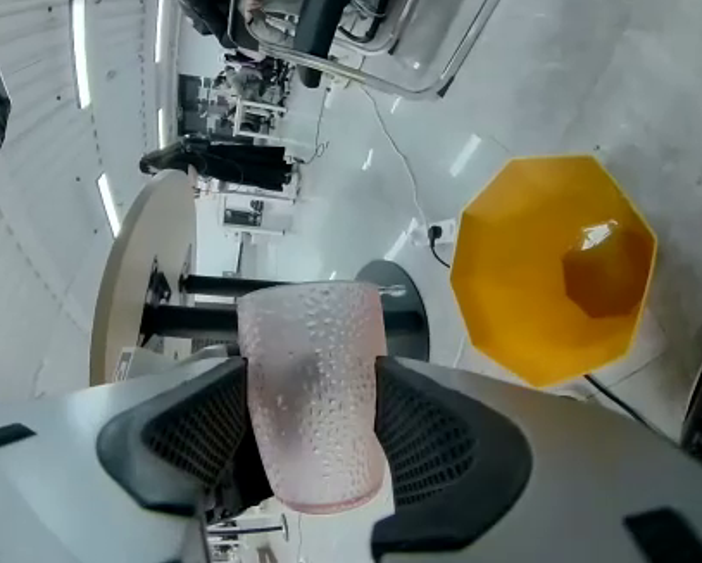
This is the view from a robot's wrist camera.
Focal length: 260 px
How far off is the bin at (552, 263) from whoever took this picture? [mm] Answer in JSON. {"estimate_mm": 382}
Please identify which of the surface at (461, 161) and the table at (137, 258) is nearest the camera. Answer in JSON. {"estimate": "table at (137, 258)"}
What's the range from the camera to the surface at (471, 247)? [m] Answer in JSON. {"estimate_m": 0.330}
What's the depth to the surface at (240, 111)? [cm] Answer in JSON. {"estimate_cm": 310.5}
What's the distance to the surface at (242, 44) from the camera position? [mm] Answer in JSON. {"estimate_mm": 408}
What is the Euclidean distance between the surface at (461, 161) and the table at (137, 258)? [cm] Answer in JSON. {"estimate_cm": 78.3}
